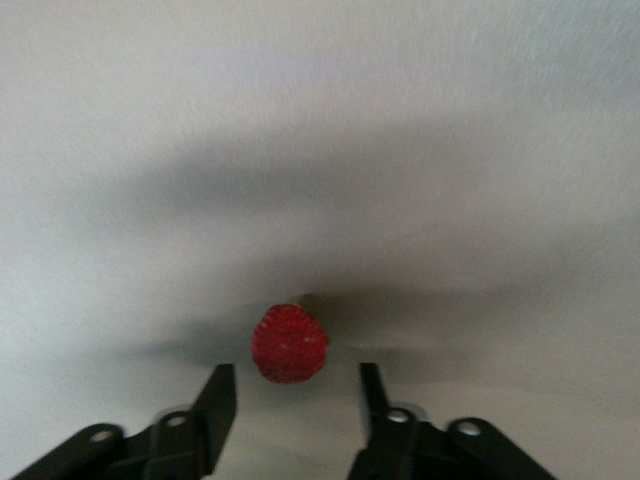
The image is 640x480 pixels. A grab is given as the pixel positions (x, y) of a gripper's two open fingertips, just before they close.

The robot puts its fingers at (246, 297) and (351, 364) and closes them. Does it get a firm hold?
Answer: Yes

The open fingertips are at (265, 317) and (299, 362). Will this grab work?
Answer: No

